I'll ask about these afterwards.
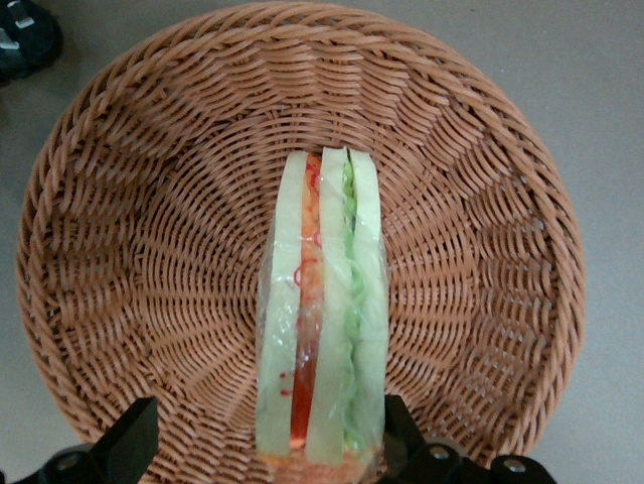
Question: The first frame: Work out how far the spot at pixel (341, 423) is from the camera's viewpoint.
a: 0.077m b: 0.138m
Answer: b

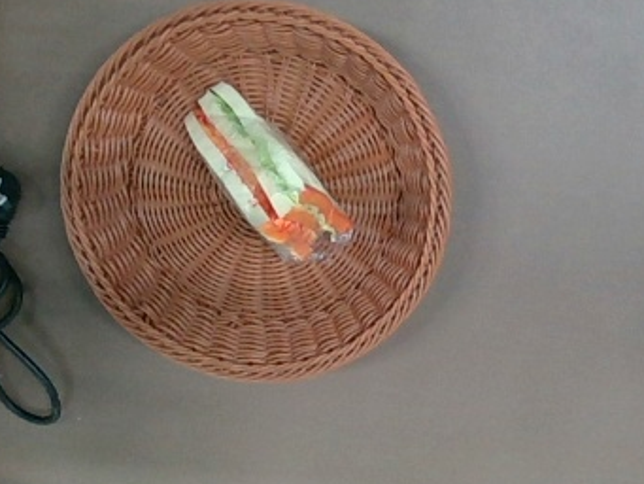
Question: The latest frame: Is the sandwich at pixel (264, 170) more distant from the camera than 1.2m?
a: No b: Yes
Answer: a

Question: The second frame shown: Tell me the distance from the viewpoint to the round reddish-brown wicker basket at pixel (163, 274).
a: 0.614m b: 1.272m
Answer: a

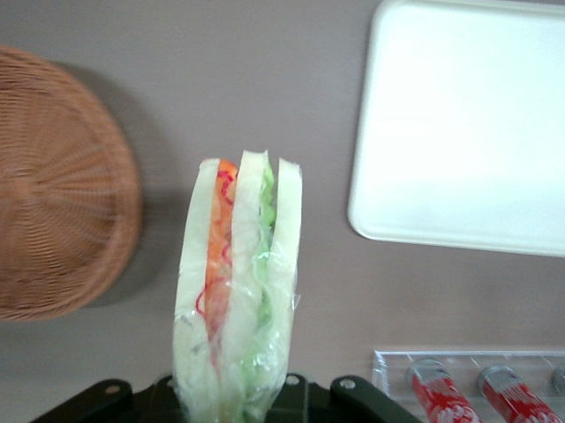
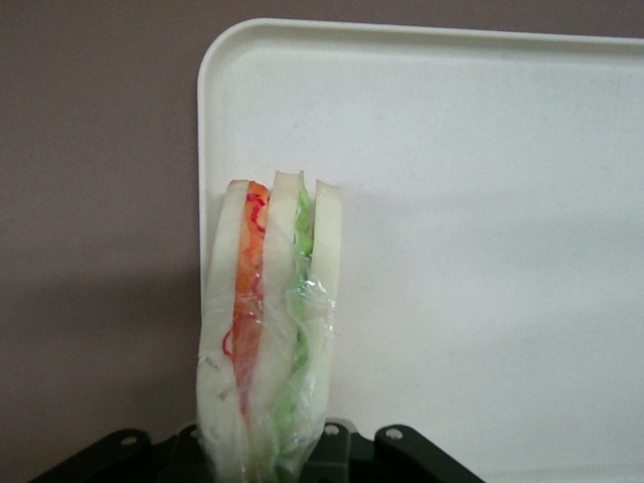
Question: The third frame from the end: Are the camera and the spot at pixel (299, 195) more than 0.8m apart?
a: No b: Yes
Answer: a

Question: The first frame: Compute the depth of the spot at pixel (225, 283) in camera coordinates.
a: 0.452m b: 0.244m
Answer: b

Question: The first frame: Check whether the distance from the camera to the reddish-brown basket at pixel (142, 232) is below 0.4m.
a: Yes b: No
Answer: a

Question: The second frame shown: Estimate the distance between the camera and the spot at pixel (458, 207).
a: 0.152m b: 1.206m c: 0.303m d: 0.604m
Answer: d

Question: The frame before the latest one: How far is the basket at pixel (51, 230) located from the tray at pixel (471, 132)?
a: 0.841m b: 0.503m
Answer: b

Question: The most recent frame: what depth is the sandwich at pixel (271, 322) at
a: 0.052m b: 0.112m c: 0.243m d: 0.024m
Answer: b

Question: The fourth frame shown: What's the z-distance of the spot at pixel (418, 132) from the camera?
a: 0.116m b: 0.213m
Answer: b

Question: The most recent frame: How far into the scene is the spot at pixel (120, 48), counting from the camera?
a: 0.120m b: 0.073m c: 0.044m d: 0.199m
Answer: d

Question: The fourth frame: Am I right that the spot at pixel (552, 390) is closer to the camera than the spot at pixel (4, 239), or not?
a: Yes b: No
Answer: b

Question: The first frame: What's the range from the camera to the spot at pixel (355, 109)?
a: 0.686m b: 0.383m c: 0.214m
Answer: c

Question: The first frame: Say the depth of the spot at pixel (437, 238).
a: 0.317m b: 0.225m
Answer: b

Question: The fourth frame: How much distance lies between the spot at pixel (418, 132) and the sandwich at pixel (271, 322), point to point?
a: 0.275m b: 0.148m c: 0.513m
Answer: b

